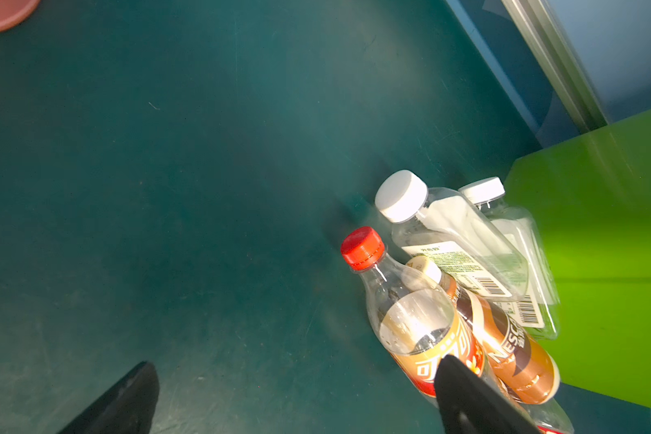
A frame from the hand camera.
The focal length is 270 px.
Relative to the end effector, the orange label @ (459, 344) falls on the right.
Counting only the direction the gripper points, the orange label @ (459, 344) is ahead of the jaw tips by 6.8 cm.
To line the gripper up with the orange-brown bottle @ (524, 366), it needs to move 19.8 cm right.
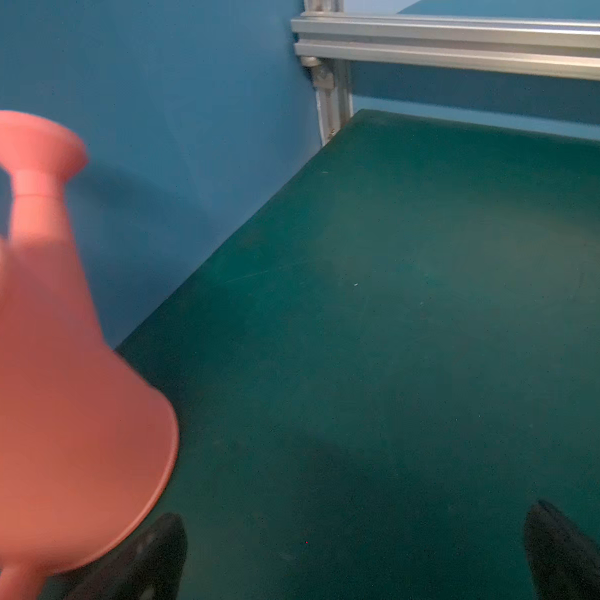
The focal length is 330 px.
Relative to the end effector, the pink watering can @ (27, 438) falls on the left.
Counting only the direction the gripper points, the pink watering can @ (27, 438) is ahead of the jaw tips by 2.2 cm.
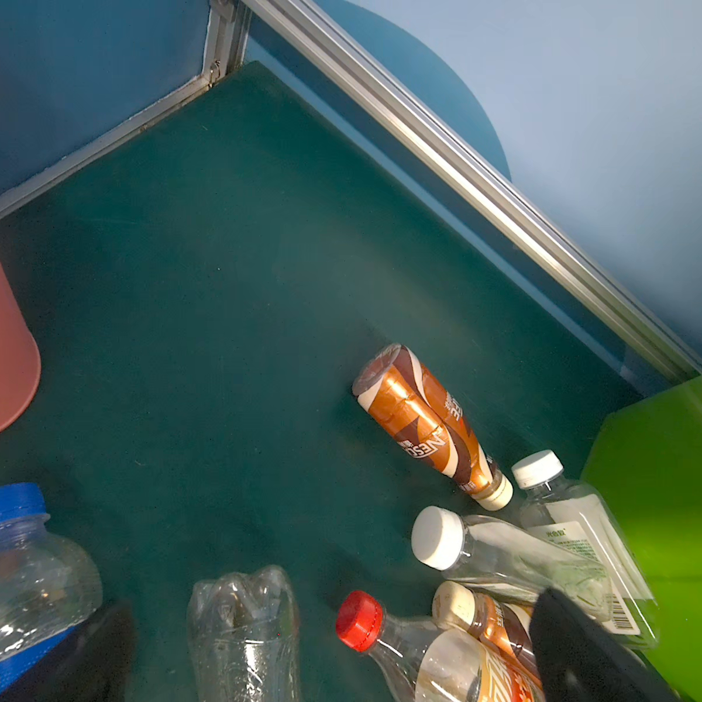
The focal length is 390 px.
Relative to the end effector, the blue cap @ (14, 501) falls on the left.
Counting only the direction the gripper points, the red-capped bottle @ (436, 664) is ahead of the jaw tips by 8.0 cm.
